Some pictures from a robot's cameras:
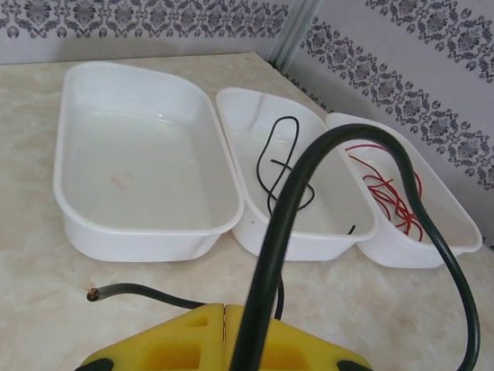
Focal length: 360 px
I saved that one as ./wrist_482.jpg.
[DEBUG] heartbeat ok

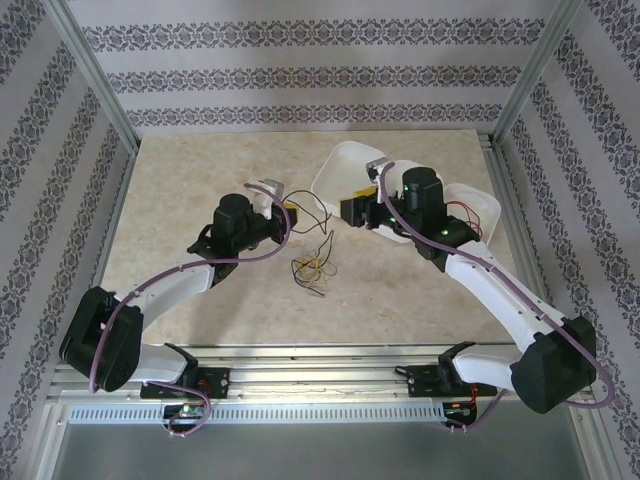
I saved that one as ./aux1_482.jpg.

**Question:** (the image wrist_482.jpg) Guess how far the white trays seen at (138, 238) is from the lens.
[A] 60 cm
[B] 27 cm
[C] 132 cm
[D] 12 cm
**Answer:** [B] 27 cm

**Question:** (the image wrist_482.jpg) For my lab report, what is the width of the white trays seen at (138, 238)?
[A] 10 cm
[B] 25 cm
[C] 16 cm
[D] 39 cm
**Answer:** [C] 16 cm

